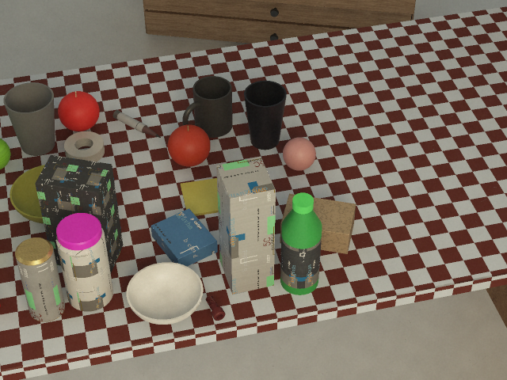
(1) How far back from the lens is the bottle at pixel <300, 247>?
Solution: The bottle at pixel <300, 247> sits 143 centimeters from the camera.
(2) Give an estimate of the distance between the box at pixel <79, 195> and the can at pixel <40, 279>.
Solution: Going straight from the box at pixel <79, 195> to the can at pixel <40, 279> covers 13 centimeters.
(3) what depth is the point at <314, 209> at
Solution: From the viewpoint of this photo, the point at <314, 209> is 157 centimeters away.
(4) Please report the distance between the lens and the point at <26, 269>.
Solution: The point at <26, 269> sits 138 centimeters from the camera.
